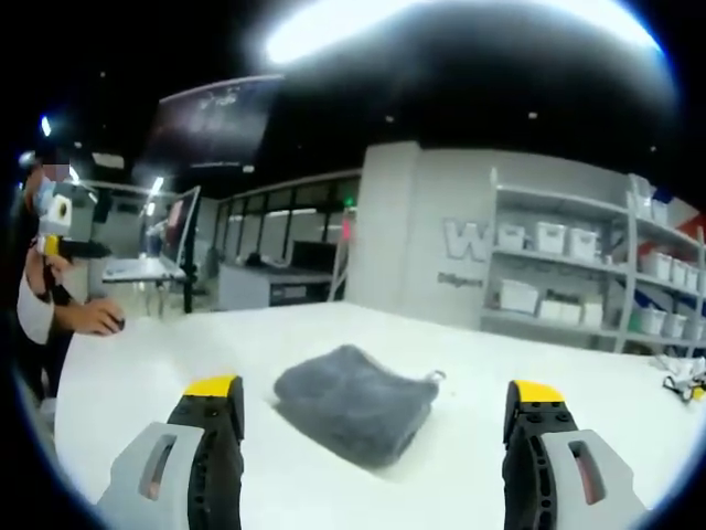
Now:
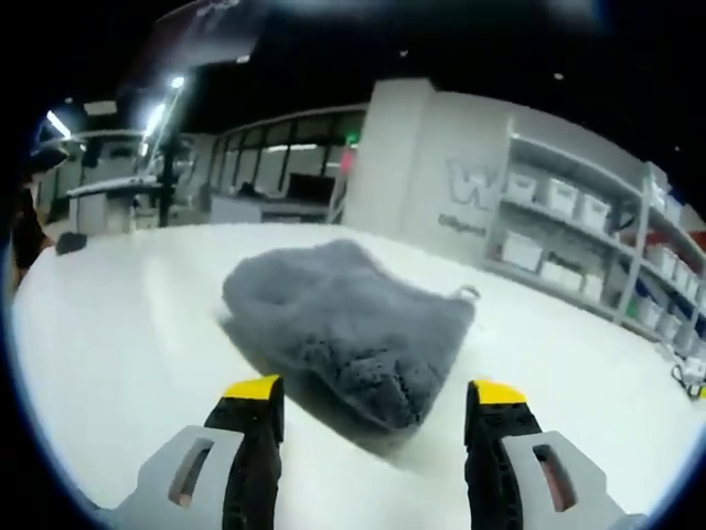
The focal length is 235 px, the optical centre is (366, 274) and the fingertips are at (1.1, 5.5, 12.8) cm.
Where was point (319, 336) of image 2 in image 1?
[339, 416]
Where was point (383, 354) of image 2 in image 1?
[376, 423]
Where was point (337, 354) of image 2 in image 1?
[347, 426]
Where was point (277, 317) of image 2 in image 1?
[313, 406]
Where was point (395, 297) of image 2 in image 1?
[383, 390]
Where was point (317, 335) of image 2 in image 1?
[338, 416]
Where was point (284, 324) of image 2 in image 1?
[318, 410]
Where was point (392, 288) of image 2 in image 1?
[379, 384]
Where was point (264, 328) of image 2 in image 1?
[306, 412]
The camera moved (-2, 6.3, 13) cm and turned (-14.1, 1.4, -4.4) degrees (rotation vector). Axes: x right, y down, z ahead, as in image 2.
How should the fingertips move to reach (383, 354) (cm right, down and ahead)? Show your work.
Match in image 1: (376, 423)
Lens distortion: too large to triangulate
Depth by eye: about 13.4 cm
Right of the camera: about 1.0 cm
Down from the camera: about 4.8 cm
Offset = (right, down, depth) - fingertips = (1.0, 4.8, 13.4) - (1.1, 5.5, 12.8) = (-0.1, -0.7, 0.6) cm
If I closed now, would that point be between the fingertips? maybe
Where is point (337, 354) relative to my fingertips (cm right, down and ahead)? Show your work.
Match in image 1: (347, 426)
Lens distortion: too large to triangulate
Depth by eye: about 13.6 cm
Right of the camera: about -1.8 cm
Down from the camera: about 4.9 cm
Offset = (right, down, depth) - fingertips = (-1.8, 4.9, 13.6) - (1.1, 5.5, 12.8) = (-2.9, -0.6, 0.8) cm
If I closed now, would that point be between the fingertips? maybe
